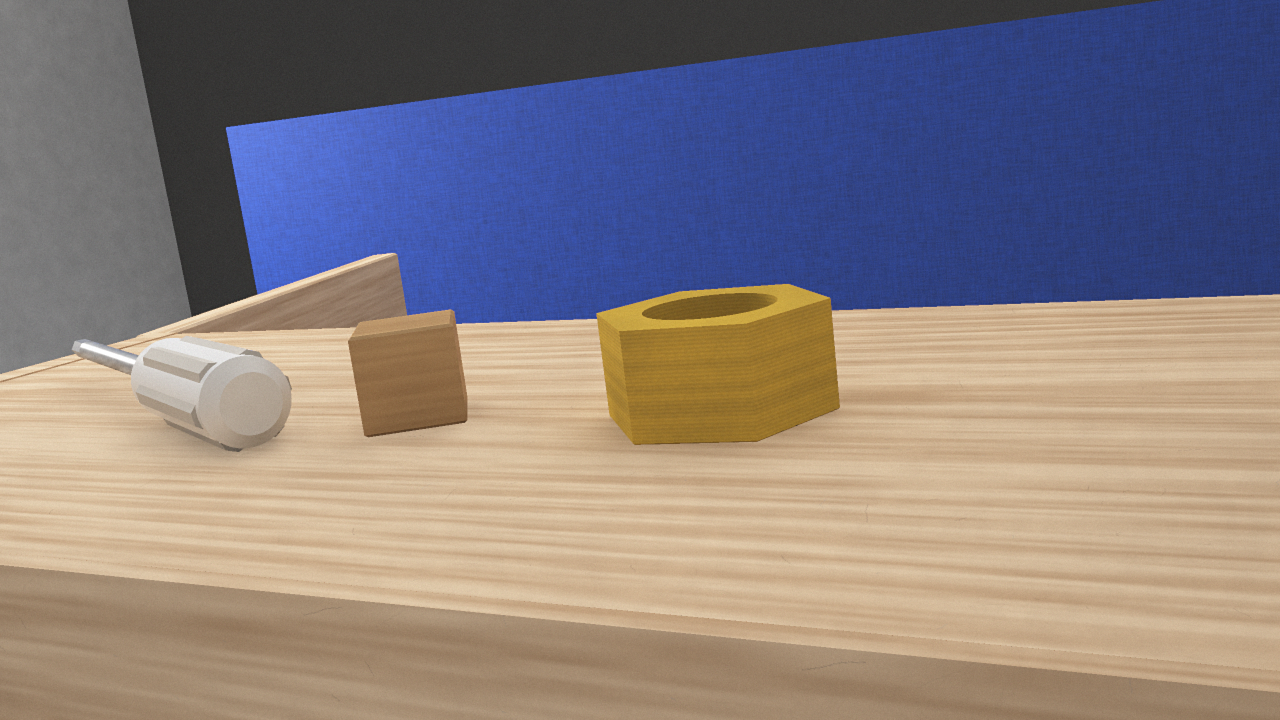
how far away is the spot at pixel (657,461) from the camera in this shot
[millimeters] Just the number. 188
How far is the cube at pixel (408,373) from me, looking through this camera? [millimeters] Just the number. 226
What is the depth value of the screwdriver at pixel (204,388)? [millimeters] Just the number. 221
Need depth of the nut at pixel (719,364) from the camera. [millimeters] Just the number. 191
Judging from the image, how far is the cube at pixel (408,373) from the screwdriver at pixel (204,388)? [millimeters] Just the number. 39
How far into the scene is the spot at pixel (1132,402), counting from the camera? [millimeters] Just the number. 189
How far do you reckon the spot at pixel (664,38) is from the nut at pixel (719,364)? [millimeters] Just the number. 3894
